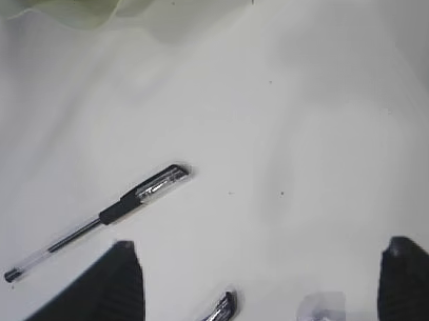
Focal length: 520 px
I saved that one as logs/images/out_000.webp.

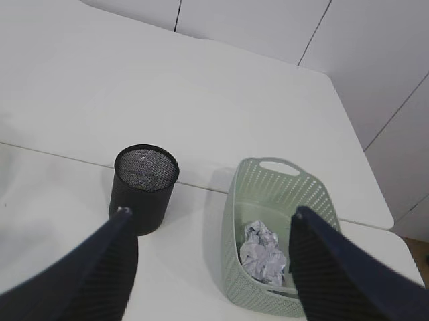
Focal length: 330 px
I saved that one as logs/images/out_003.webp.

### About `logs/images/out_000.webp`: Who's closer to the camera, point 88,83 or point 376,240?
point 376,240

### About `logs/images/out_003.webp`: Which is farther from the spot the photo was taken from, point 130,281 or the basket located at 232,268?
basket located at 232,268

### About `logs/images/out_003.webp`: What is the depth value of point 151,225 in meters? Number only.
0.457

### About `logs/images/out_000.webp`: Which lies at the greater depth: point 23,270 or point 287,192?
point 23,270

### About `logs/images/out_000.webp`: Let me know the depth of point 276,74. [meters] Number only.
0.353

